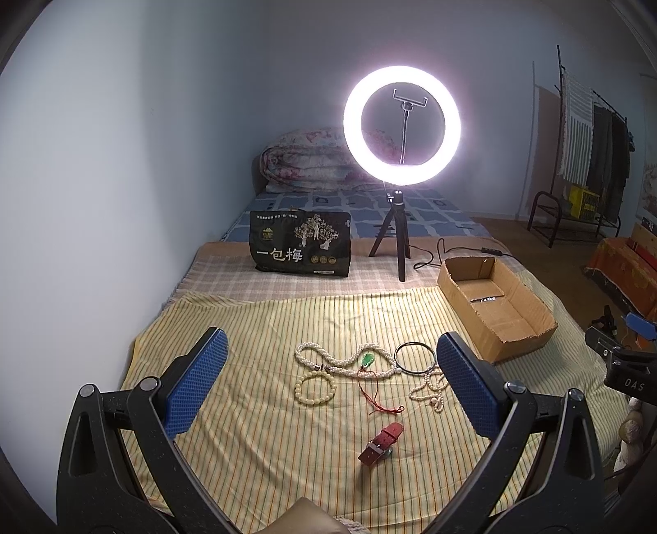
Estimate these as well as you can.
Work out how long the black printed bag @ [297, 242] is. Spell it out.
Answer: Twenty-four centimetres
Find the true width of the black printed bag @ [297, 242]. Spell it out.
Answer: Fourteen centimetres
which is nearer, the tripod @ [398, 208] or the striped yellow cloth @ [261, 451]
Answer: The striped yellow cloth
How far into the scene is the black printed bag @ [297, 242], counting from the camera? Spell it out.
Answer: Fifty-seven centimetres
